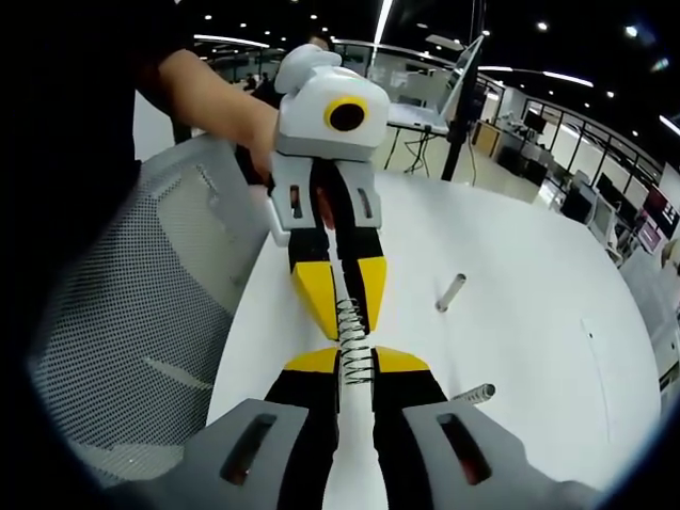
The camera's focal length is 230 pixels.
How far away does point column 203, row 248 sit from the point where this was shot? Somewhere near 8.7 inches.
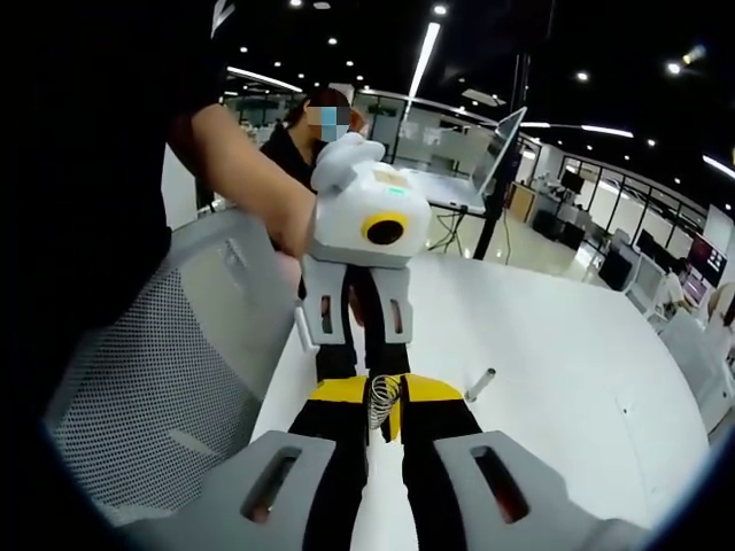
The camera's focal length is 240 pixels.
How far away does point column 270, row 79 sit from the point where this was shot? Somewhere near 154.8 inches.
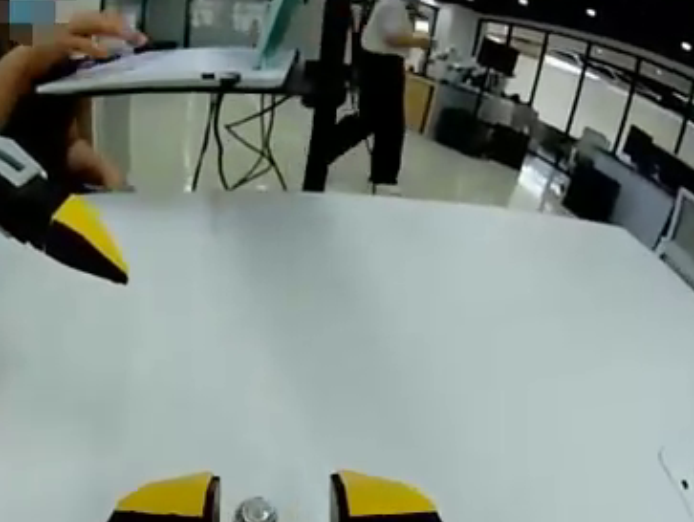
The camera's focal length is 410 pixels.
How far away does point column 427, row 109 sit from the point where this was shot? Somewhere near 193.4 inches.
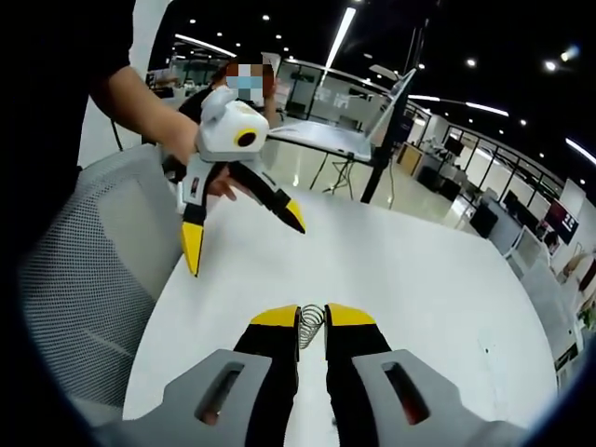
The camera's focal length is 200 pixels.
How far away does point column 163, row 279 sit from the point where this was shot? Somewhere near 8.8 inches.
